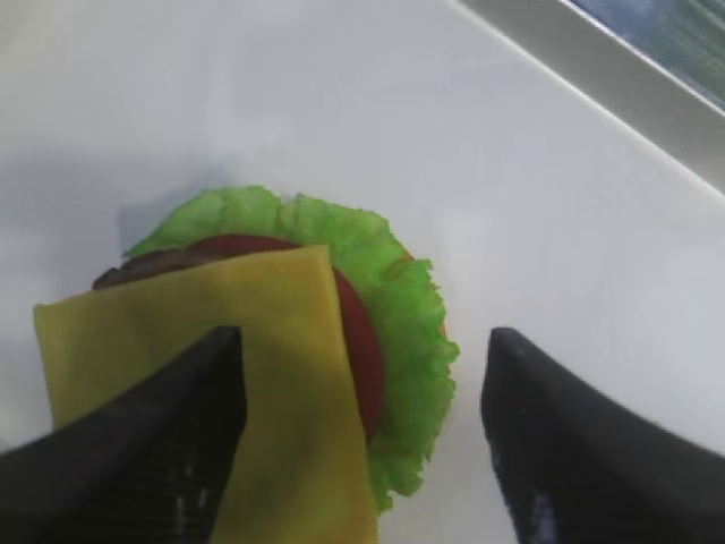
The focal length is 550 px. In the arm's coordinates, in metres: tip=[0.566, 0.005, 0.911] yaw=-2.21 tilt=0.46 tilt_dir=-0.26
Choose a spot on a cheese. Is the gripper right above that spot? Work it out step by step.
Cheese: pixel (298, 487)
Where the gripper would land: (388, 347)
Error right in the image ≈ -0.022 m
Error up in the image ≈ -0.035 m
Image right, in the arm's axes = (cos(yaw), sin(yaw)) = (cos(-2.21), sin(-2.21)) = (-0.597, -0.803)
Image up, in the arm's axes = (-sin(yaw), cos(yaw)) = (0.803, -0.597)
Move = error right × image right + error up × image up = -0.022 × (-0.597, -0.803) + (-0.035) × (0.803, -0.597) = (-0.015, 0.039) m
Goal = tip + move = (0.566, 0.005) + (-0.015, 0.039) = (0.551, 0.044) m
Distance to move = √((-0.015)² + 0.039²) = 0.042 m
Lined up (within 0.02 m)? 0.042 ≥ 0.02, so no
